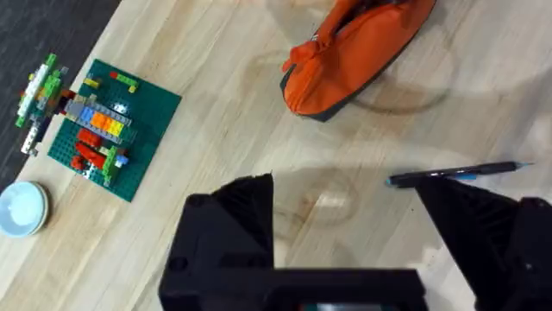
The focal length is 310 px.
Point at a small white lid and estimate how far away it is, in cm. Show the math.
Position in the image: (21, 207)
Endpoints: (25, 180), (25, 236)
Size in pixels = 236 - 180 = 56 px
Real size ~ 7.8 cm
Distance from the camera = focal length * real size / size in pixels = 310 * 7.8 / 56 = 43.2 cm
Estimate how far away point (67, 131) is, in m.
0.465
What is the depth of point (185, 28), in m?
0.451
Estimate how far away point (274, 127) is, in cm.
40.3
